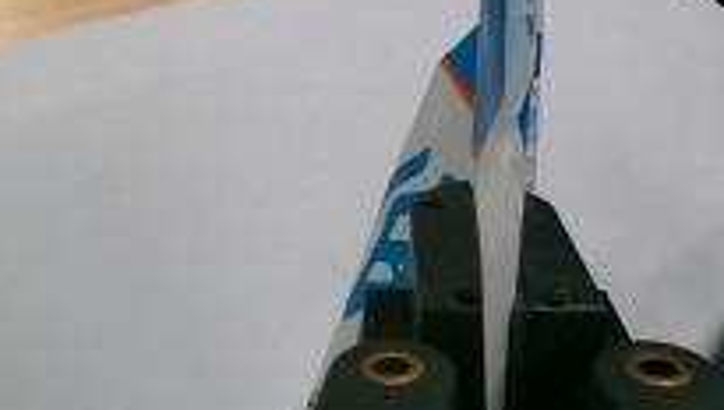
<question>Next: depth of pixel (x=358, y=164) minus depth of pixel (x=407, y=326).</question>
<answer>25.0 centimeters</answer>
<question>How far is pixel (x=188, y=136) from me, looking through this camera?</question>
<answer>32.1 centimeters</answer>
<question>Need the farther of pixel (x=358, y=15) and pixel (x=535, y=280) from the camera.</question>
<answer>pixel (x=358, y=15)</answer>
